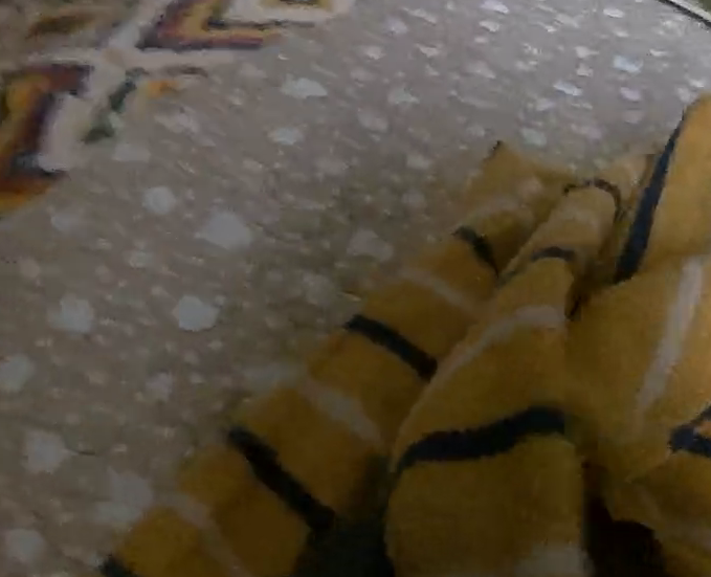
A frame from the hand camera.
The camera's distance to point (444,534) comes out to 9cm.
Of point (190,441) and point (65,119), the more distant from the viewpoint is point (65,119).
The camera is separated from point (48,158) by 24cm.
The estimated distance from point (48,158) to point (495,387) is 21cm.
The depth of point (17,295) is 19cm.
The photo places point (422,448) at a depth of 10cm.
